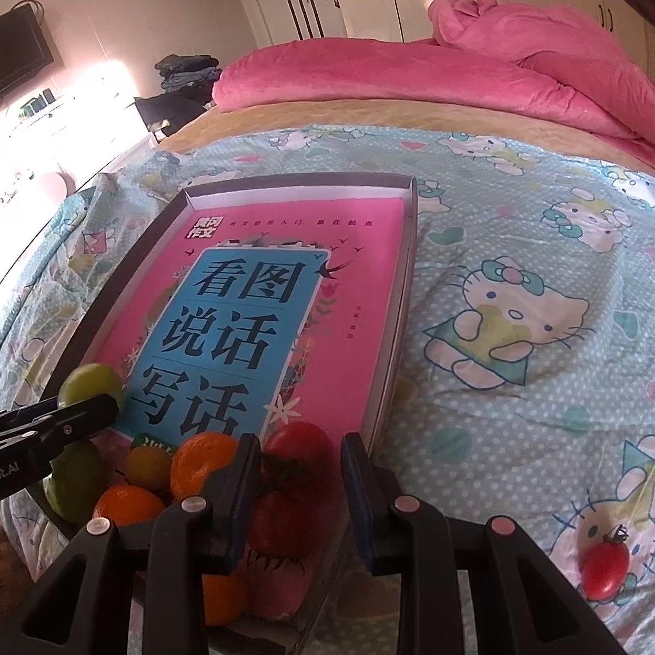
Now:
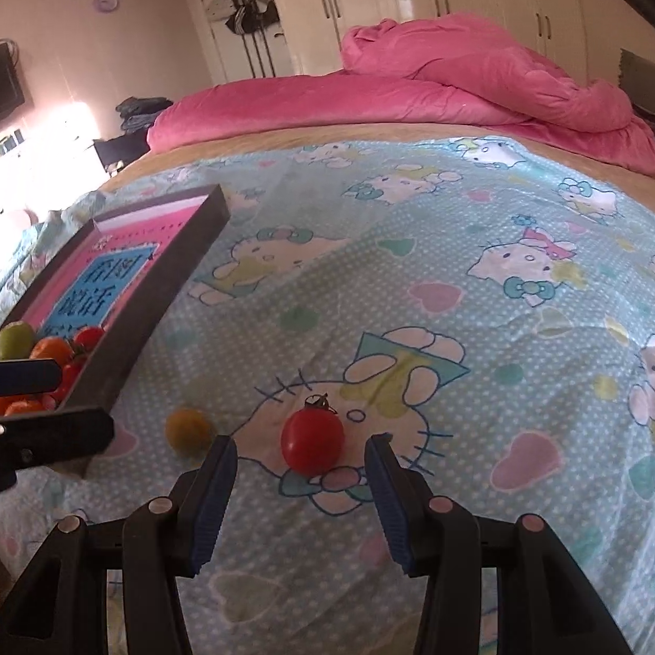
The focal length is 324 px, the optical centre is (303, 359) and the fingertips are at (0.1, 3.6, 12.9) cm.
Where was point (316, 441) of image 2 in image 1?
[618, 574]
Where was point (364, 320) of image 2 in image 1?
[624, 426]
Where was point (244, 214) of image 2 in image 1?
[441, 225]
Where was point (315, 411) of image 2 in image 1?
[618, 546]
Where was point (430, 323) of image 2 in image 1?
out of view
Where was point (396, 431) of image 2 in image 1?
[643, 542]
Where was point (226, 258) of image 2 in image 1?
[460, 302]
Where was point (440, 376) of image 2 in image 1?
out of view
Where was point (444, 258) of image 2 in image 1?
out of view
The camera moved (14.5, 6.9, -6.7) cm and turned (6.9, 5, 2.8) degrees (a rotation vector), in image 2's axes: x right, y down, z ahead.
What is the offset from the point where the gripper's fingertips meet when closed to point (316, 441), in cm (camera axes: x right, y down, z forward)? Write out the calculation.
Match in image 1: (618, 574)
Lens distortion: too large to triangulate
Depth ≈ 13.6 cm
Right of the camera = (x - centre x) * depth / focal length = (316 - 303) * 13.6 / 324 = 0.5 cm
Down from the camera = (y - centre y) * depth / focal length = (441 - 359) * 13.6 / 324 = 3.4 cm
Offset = (right, down, depth) - fingertips = (0.5, 3.4, 13.6) - (0.1, 3.6, 12.9) = (0.4, -0.2, 0.7) cm
Between the fingers? maybe
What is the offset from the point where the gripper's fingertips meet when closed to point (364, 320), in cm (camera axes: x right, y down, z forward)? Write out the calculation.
Match in image 1: (624, 426)
Lens distortion: too large to triangulate
Depth ≈ 19.4 cm
Right of the camera = (x - centre x) * depth / focal length = (364 - 303) * 19.4 / 324 = 3.7 cm
Down from the camera = (y - centre y) * depth / focal length = (320 - 359) * 19.4 / 324 = -2.3 cm
Offset = (right, down, depth) - fingertips = (3.7, -2.3, 19.4) - (0.1, 3.6, 12.9) = (3.6, -5.9, 6.5) cm
Between the fingers? no
